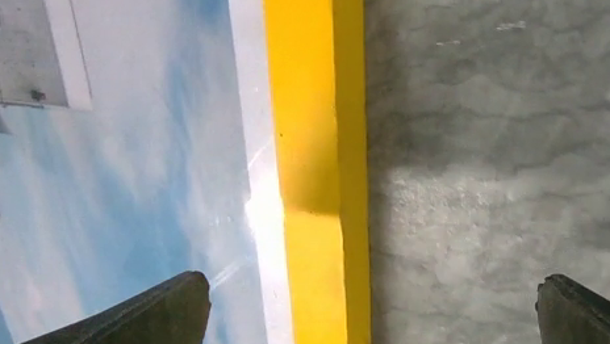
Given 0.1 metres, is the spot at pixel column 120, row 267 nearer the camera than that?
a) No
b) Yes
a
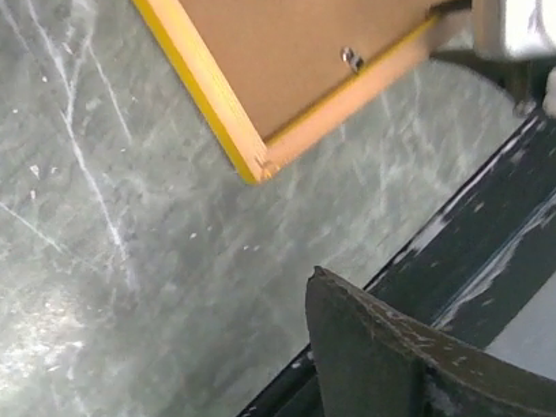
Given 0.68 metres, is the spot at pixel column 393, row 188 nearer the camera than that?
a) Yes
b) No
a
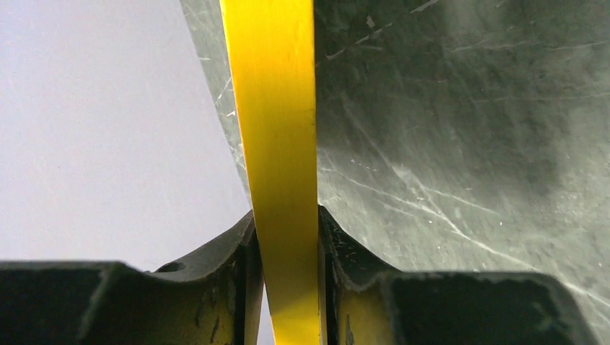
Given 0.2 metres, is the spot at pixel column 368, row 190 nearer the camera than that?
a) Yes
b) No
b
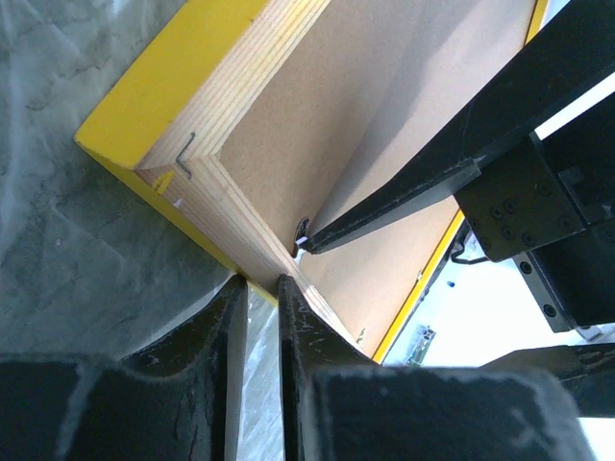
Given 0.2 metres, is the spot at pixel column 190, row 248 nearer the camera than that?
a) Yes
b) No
a
